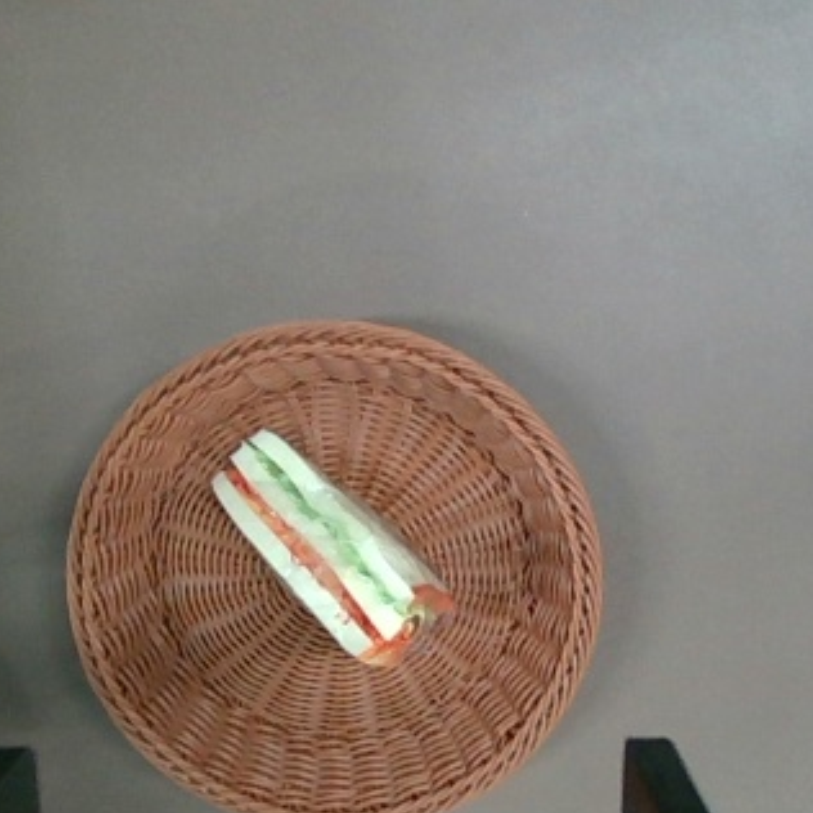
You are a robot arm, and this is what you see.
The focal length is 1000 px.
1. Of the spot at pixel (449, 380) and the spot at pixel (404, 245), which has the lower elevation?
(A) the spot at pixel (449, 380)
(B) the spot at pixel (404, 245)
B
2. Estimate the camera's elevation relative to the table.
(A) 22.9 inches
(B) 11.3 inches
A
